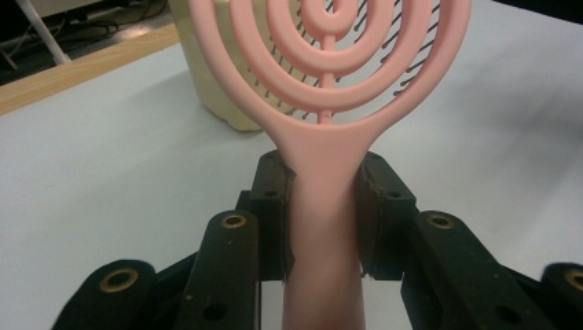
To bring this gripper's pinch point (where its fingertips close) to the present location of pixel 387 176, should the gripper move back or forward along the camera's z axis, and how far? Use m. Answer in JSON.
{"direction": "back", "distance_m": 0.040}

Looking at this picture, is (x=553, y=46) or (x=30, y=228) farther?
(x=553, y=46)

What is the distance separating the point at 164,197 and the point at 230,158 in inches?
2.21

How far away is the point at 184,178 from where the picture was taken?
0.225 metres

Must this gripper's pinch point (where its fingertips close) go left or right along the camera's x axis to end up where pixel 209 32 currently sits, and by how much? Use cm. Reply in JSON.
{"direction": "left", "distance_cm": 2.8}

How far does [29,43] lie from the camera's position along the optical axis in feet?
4.639

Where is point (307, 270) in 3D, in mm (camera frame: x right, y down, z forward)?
(4, 27, 78)

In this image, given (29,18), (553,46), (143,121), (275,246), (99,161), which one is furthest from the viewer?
(29,18)

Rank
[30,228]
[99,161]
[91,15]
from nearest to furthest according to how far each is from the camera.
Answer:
[30,228] < [99,161] < [91,15]

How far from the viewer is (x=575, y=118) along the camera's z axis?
26.2 cm

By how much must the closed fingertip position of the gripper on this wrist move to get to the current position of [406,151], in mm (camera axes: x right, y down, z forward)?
(83, -18, 126)

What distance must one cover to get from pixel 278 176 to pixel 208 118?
0.683ft

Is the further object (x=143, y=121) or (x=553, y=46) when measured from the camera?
(x=553, y=46)

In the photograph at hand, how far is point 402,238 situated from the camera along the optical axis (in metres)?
0.066

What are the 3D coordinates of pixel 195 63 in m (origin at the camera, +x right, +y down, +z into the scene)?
(-0.073, -0.078, 0.227)

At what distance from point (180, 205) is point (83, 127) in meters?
0.135

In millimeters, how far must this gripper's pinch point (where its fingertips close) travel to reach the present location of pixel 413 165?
144

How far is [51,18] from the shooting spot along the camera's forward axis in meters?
1.349

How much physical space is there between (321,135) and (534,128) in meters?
0.271

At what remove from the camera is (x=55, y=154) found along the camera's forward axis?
0.793 feet

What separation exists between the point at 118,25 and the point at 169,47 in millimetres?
1706

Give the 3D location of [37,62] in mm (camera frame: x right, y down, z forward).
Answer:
(-1211, -493, 1415)

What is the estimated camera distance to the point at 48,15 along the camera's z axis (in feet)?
4.117

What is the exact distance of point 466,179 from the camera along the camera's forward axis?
0.726 feet

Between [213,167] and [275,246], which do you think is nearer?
[275,246]

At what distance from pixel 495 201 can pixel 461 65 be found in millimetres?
175

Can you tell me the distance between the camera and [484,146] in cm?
24.3
